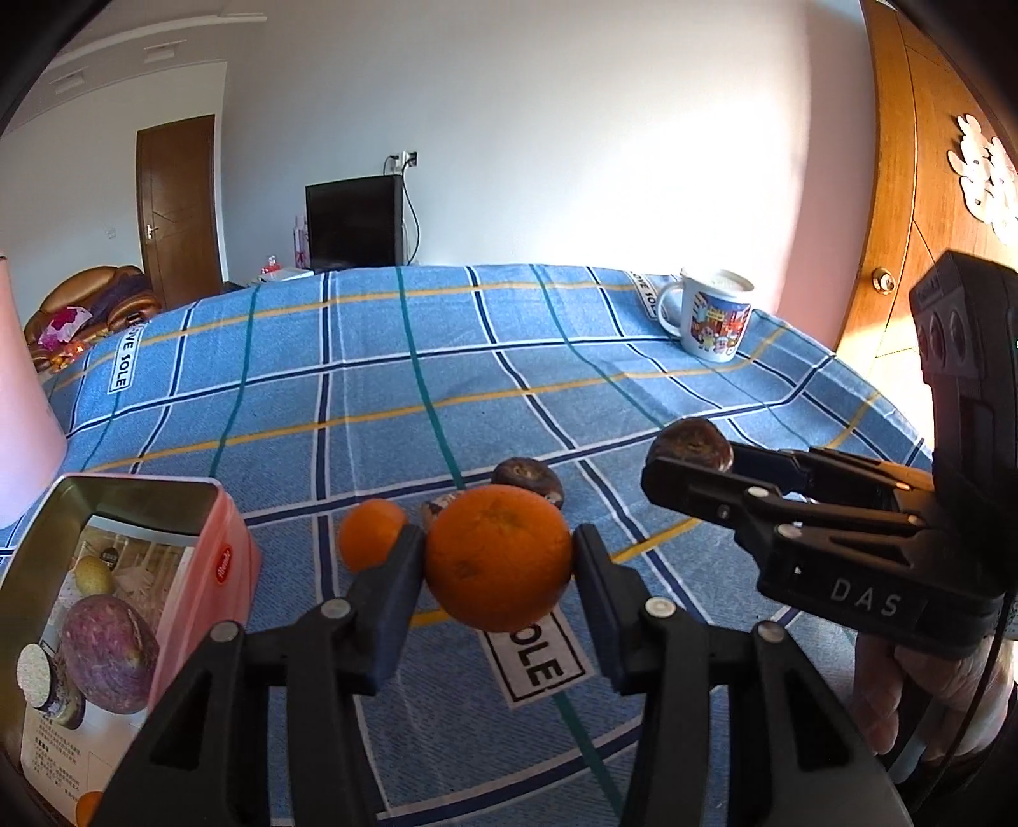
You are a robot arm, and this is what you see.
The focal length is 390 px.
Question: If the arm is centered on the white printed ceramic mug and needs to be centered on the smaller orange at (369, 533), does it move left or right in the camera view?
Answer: Left.

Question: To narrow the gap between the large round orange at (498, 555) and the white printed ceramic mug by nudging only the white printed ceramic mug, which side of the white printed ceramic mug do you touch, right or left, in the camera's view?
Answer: Right.

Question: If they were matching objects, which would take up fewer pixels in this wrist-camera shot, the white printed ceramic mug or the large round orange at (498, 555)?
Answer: The white printed ceramic mug.

